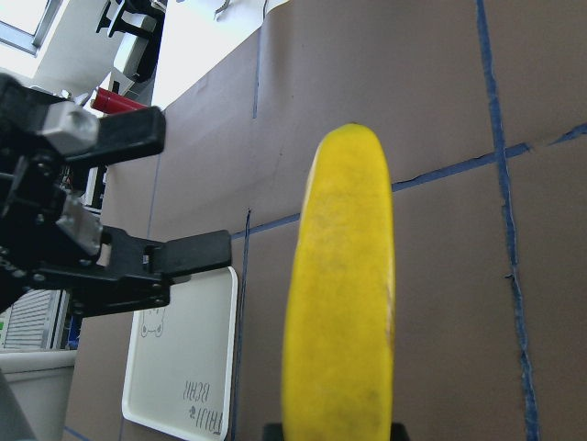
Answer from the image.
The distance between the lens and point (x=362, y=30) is 577 mm.
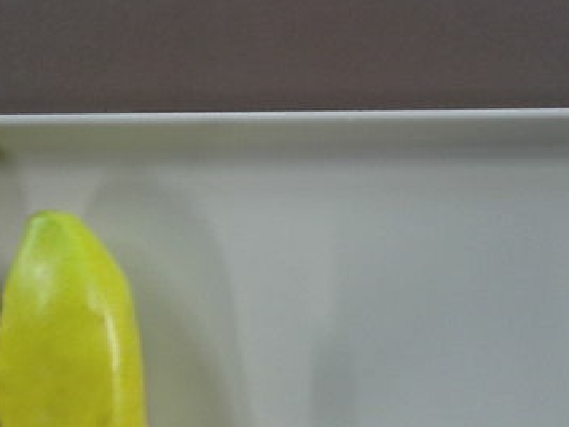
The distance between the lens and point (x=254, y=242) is 205 mm.
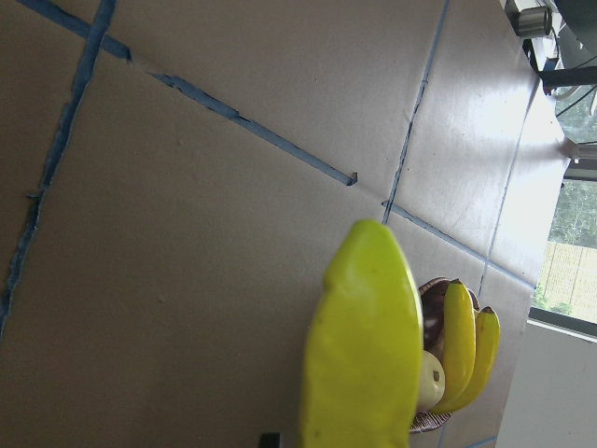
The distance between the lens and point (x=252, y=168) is 394 mm.
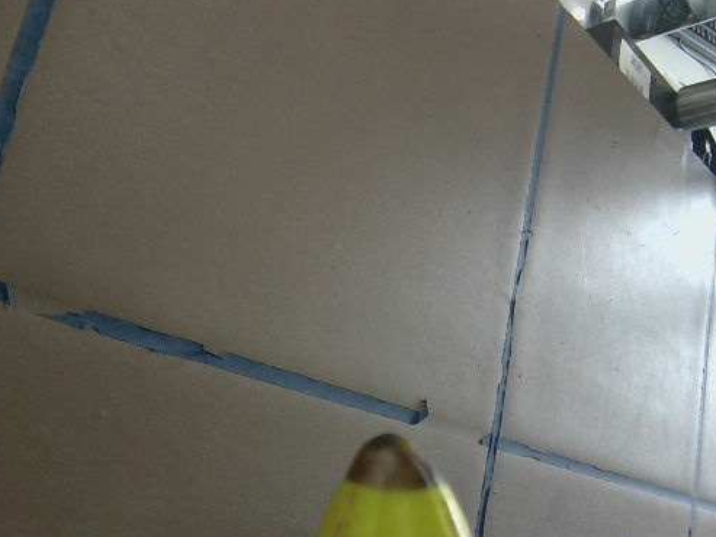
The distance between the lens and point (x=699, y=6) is 815 mm.
